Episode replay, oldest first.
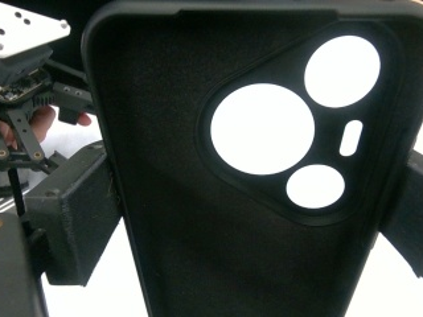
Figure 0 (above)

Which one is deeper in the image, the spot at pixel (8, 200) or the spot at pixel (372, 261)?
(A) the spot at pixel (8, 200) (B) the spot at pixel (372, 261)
(A) the spot at pixel (8, 200)
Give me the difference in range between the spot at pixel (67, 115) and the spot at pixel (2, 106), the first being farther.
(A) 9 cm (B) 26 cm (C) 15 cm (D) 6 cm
(D) 6 cm
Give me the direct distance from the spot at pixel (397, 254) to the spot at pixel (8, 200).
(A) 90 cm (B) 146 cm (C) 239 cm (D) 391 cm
(B) 146 cm
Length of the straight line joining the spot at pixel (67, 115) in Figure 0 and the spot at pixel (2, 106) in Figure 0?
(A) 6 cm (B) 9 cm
(A) 6 cm
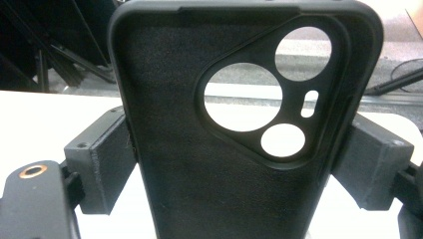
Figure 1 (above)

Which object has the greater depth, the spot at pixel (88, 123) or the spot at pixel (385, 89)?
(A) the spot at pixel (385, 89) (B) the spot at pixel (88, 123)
(A) the spot at pixel (385, 89)
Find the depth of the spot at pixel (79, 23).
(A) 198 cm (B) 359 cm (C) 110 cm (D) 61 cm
(C) 110 cm
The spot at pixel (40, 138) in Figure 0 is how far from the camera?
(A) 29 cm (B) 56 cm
(A) 29 cm
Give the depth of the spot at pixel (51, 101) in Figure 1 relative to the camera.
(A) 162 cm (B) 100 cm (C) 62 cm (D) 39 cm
(D) 39 cm
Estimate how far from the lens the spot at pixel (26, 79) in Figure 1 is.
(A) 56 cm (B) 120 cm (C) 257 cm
(B) 120 cm
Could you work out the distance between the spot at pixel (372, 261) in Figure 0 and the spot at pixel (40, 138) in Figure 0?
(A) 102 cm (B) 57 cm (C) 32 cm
(C) 32 cm
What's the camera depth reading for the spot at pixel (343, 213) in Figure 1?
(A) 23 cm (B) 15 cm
(A) 23 cm
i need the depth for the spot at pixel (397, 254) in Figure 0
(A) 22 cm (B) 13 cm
(A) 22 cm
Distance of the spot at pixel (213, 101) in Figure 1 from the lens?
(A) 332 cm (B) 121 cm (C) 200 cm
(B) 121 cm
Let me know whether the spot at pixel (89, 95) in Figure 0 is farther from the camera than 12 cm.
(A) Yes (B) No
(A) Yes
